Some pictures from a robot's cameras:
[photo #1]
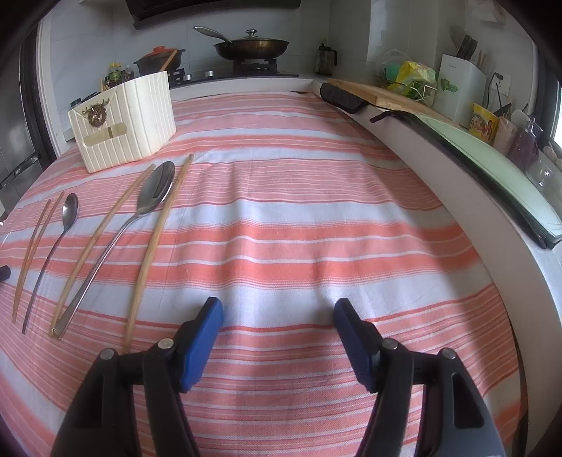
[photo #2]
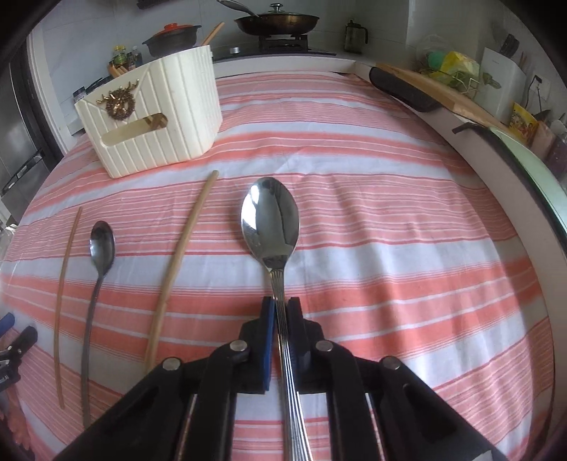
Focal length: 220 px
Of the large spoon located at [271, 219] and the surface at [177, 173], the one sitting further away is the surface at [177, 173].
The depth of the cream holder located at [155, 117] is 6.6 inches.
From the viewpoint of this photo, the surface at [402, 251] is 5.7 inches away.
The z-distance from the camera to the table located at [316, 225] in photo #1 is 6.6 inches.
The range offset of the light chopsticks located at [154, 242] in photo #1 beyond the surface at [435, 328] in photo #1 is 1.9 inches.
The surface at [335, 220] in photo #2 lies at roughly 6.4 inches from the camera.
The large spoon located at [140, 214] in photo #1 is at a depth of 6.9 inches.
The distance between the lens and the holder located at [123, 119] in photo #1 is 8.1 inches.
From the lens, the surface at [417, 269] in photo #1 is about 5.5 inches away.
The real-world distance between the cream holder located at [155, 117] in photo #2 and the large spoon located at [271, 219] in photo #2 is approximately 6.5 inches.
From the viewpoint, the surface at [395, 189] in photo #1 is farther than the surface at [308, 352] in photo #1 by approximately 4.3 inches.
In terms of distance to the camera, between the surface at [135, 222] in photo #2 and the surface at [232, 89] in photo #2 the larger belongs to the surface at [232, 89] in photo #2.
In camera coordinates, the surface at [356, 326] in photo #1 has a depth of 3.4 inches.
